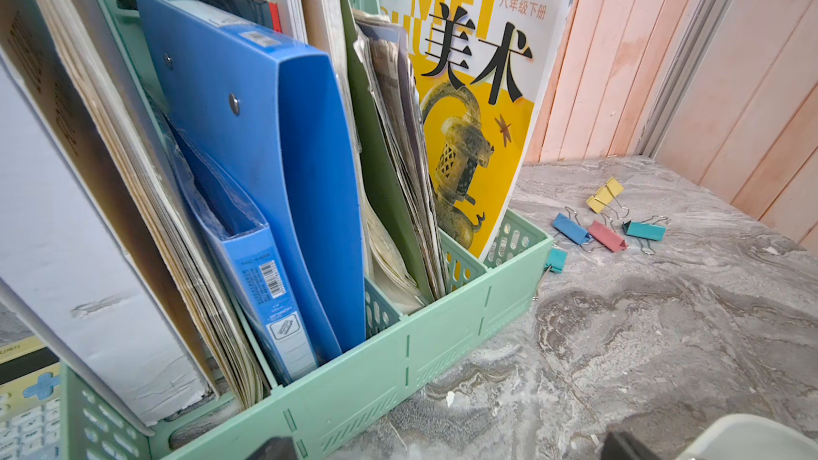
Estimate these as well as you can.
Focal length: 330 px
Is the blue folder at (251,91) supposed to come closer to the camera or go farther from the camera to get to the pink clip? Farther
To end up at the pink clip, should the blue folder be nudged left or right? Right
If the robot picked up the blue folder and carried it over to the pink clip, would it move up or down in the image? Down
